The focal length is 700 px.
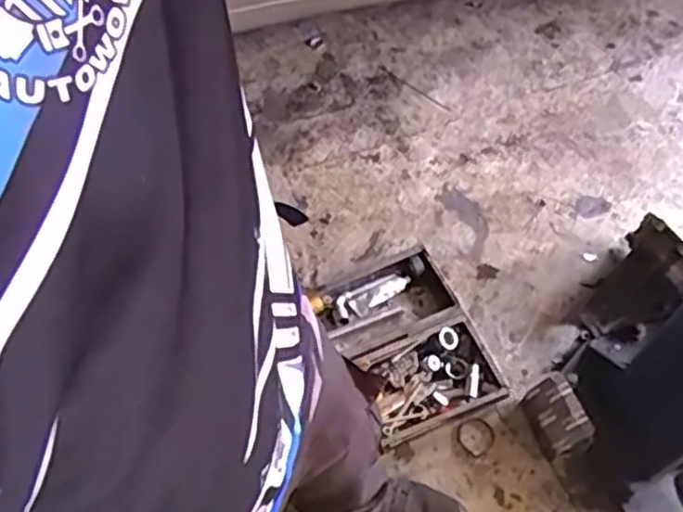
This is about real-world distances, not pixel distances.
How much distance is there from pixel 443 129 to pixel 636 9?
699 mm

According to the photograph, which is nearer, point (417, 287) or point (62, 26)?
point (62, 26)

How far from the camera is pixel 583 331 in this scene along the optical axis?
143.9 centimetres

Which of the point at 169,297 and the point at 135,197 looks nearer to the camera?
the point at 135,197

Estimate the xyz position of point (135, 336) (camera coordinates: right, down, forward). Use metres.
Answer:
(-0.082, 0.032, 0.282)

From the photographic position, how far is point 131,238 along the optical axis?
10.30 inches

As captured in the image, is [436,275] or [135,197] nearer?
[135,197]

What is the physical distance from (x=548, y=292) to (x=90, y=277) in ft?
4.467

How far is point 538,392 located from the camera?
132.5cm

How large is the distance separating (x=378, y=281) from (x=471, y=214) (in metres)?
0.288

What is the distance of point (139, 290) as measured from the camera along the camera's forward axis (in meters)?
0.275

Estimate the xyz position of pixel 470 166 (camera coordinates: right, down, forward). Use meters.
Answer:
(0.302, -0.211, 1.657)

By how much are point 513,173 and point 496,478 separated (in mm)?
700

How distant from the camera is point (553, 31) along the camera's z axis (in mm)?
1857

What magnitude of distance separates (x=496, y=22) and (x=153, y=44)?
180.5 cm

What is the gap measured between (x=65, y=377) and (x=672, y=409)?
1299 millimetres

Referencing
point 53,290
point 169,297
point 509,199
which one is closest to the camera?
point 53,290

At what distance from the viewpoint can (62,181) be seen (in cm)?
22.6

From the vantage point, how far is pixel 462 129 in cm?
171.8

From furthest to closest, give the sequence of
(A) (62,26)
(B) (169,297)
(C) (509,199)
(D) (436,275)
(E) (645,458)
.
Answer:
(C) (509,199)
(D) (436,275)
(E) (645,458)
(B) (169,297)
(A) (62,26)

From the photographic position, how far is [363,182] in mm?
1645

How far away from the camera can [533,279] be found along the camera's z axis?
1525 mm

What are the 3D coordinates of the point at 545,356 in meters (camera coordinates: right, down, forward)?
(0.414, 0.205, 1.431)
